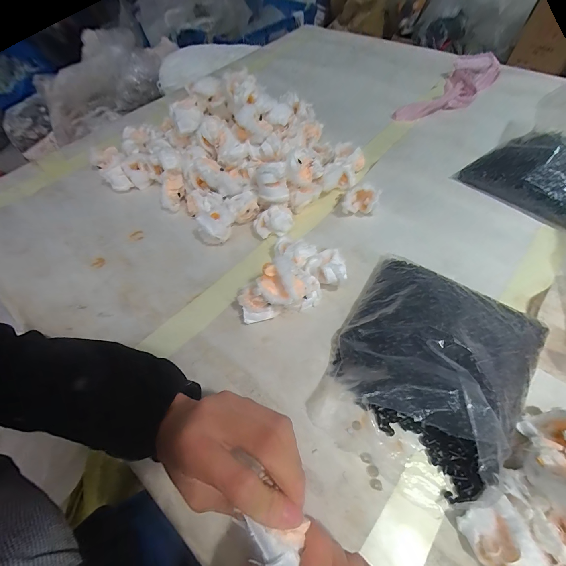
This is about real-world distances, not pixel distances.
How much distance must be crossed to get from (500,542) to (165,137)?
693 millimetres

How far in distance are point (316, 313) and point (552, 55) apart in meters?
2.038

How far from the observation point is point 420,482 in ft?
0.892

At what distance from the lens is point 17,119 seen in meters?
1.581

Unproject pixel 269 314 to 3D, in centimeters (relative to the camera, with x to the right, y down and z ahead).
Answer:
(-1.7, 3.9, 35.4)

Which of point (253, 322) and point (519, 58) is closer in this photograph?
point (253, 322)

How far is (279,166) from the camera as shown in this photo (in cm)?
40.9

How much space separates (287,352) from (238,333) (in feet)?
0.214

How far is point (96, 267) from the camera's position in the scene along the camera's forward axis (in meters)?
0.412

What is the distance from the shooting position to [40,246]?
0.441 meters

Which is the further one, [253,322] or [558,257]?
[558,257]

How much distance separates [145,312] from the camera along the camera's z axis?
37.5 centimetres

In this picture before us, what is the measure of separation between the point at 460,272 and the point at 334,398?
0.257 m

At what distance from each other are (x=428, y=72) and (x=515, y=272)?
0.580m

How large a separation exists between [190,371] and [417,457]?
0.254 metres

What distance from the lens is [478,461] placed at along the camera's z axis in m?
0.269

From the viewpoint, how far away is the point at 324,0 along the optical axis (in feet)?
6.044

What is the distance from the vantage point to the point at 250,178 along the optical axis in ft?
1.451

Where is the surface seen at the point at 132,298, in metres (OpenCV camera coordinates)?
(-0.204, 0.020, 0.386)

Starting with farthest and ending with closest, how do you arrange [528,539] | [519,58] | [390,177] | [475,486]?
[519,58]
[390,177]
[475,486]
[528,539]

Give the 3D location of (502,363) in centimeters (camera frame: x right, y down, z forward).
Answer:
(22.3, 8.2, 29.1)

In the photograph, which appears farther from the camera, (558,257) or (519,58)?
(519,58)

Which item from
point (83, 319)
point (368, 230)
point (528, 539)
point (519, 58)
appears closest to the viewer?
point (528, 539)
